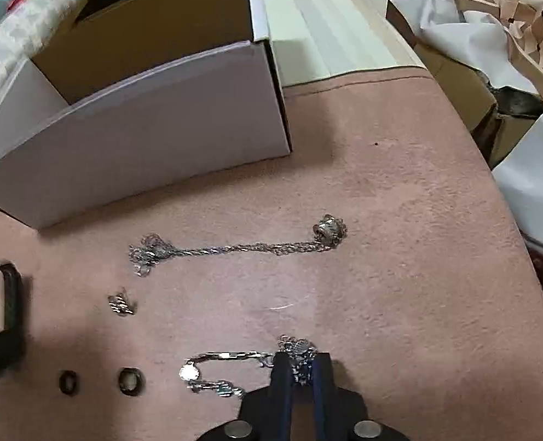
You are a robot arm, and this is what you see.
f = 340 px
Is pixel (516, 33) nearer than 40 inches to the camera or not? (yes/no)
yes
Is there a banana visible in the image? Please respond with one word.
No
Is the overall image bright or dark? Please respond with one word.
Bright
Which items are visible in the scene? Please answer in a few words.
Open box, silver chain jewelry, two small dark rings, gripper
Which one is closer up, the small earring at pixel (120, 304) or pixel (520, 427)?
pixel (520, 427)
